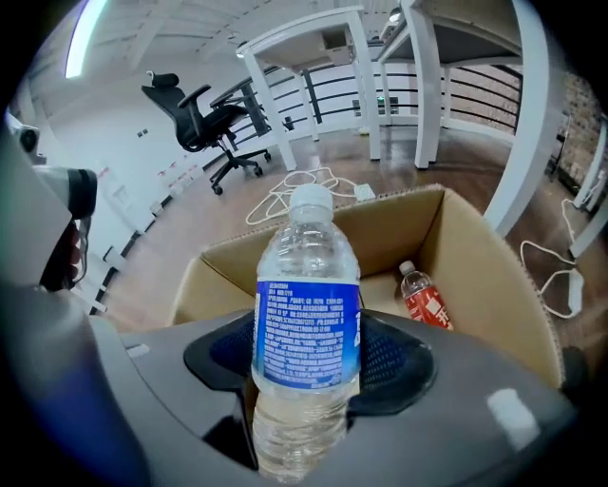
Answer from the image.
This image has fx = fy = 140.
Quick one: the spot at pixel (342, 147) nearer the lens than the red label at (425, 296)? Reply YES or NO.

NO

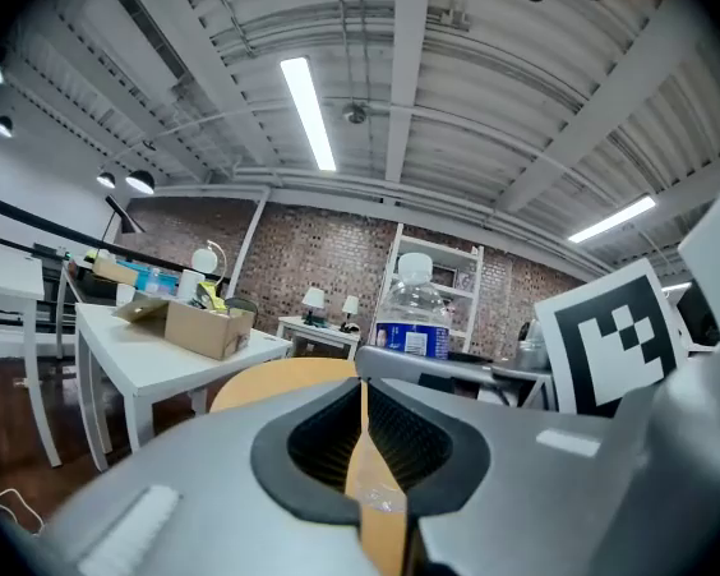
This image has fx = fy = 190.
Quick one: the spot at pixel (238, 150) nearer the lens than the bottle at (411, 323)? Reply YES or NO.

NO

